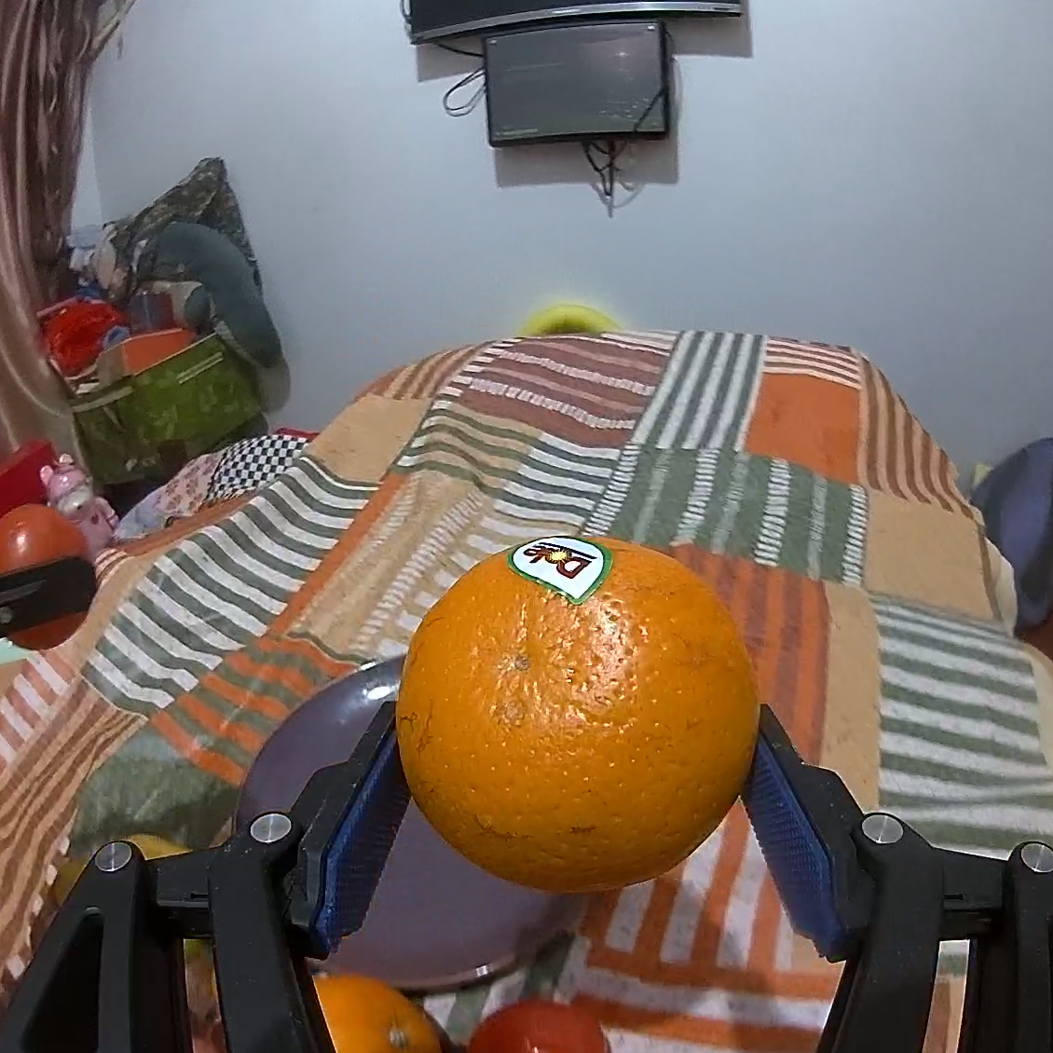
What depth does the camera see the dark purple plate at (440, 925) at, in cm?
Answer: 20.4 centimetres
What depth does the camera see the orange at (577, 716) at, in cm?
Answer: 7.9 centimetres
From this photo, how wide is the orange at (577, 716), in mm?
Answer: 61 millimetres
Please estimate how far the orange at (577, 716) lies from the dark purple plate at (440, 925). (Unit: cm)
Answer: 18.7 centimetres
